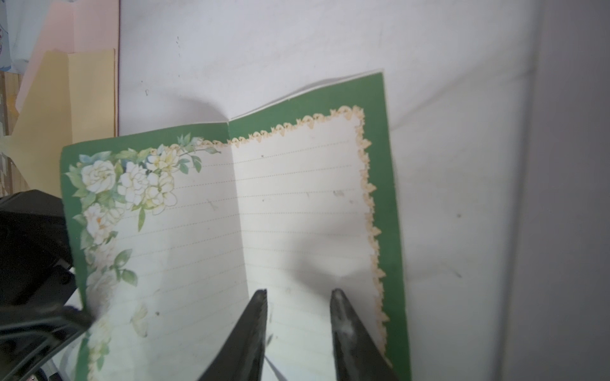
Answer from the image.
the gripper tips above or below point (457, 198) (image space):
below
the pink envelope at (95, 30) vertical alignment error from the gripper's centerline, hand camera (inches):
4.7 up
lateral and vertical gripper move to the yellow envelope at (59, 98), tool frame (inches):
10.3 left, 2.4 up
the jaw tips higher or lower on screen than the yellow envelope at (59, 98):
lower
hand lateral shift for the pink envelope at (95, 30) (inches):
7.6 left
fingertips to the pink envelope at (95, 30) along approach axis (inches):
6.9
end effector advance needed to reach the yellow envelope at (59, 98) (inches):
7.1
